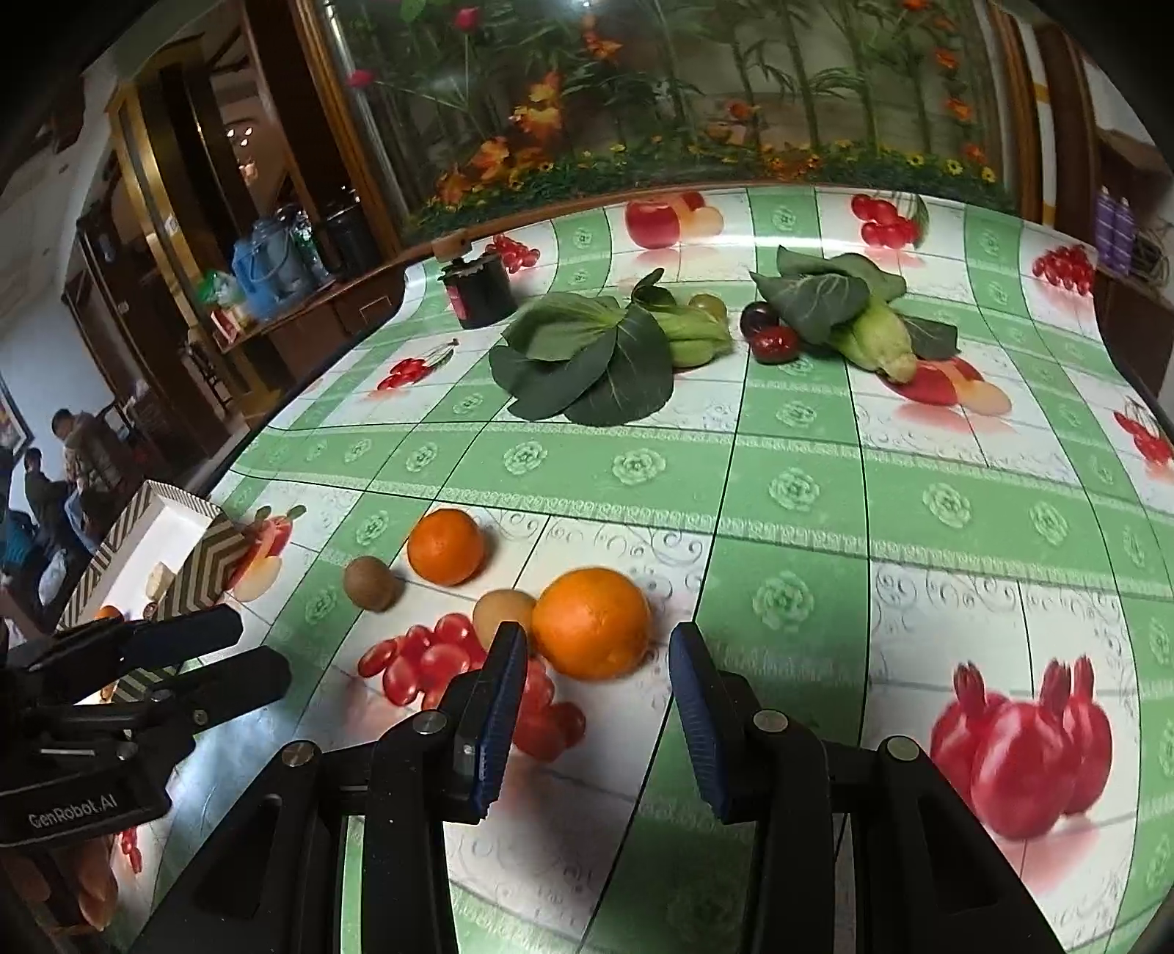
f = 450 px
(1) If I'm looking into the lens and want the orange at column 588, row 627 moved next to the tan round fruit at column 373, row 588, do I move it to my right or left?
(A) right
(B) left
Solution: A
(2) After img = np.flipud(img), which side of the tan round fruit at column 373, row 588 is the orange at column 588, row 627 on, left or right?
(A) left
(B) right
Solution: B
